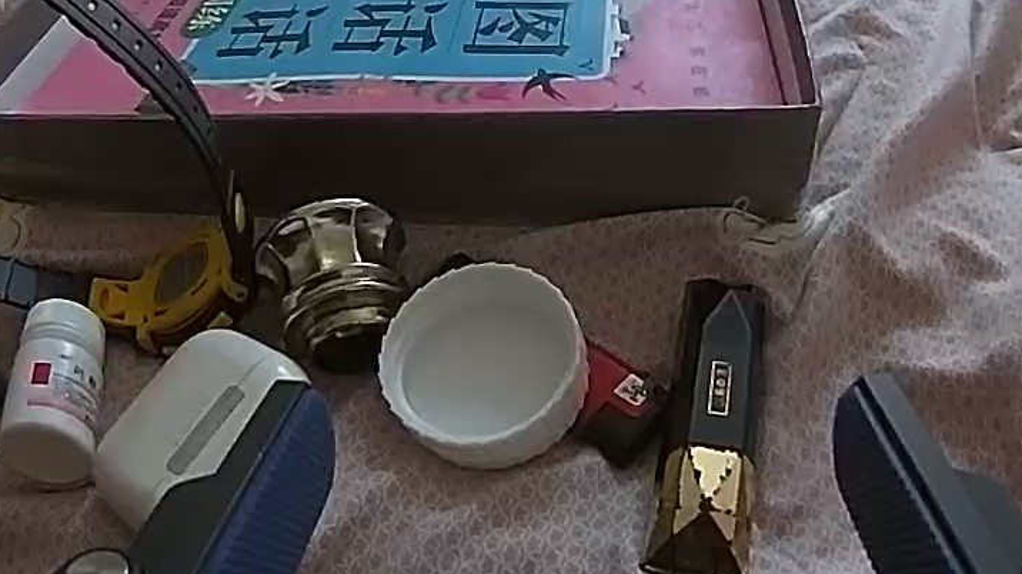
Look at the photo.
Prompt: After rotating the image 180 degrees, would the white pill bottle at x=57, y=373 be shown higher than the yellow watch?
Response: yes

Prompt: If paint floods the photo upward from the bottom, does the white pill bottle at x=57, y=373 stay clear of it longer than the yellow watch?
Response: no

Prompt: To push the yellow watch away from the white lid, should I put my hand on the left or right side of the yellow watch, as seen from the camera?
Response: right

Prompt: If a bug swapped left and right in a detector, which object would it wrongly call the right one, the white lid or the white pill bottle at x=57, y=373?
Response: the white pill bottle

